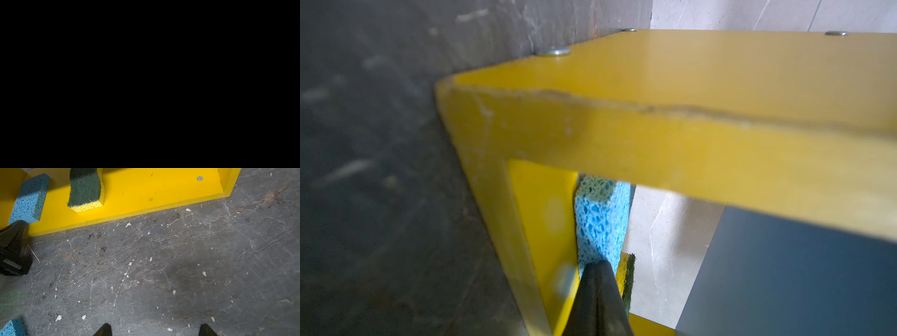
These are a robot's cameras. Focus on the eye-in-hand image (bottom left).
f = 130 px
Wrist camera view: which way, up or down, to aim the gripper at the wavy dark-green-on-yellow scourer located at (86, 183)? Reply in plain English.
Answer:
Up, as the camera sees it.
Wrist camera view: which way, up or down, to aim the gripper at the flat light blue sponge located at (30, 196)? Reply in plain English.
Answer:
Up, as the camera sees it.
Could you estimate how far the flat light blue sponge located at (30, 196) is from the camera? Reply in plain English.
Answer:
It's 30.0 cm away.
